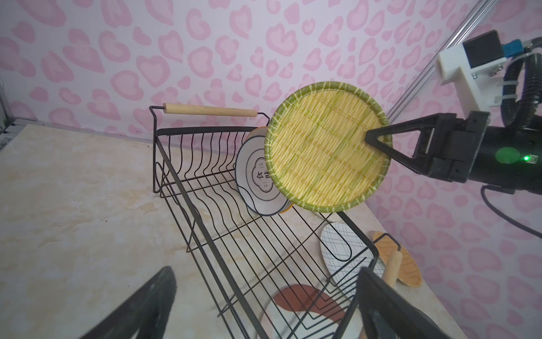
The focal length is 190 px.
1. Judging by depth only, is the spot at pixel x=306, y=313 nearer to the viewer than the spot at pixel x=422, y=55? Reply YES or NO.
YES
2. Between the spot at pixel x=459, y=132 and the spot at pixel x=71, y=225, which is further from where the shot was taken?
the spot at pixel x=71, y=225
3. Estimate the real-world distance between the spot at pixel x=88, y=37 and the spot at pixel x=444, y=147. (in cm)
66.0 centimeters
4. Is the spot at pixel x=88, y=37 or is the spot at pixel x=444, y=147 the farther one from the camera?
the spot at pixel x=88, y=37
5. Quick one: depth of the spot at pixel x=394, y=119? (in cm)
83.2 centimeters
